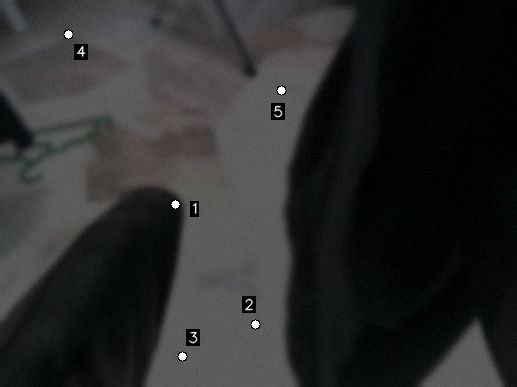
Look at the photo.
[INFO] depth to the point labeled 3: 75 centimeters
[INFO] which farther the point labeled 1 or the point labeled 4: the point labeled 4
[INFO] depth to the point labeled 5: 114 centimeters
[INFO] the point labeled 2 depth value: 79 centimeters
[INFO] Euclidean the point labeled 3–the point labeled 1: 71 centimeters
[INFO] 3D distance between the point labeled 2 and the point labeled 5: 62 centimeters
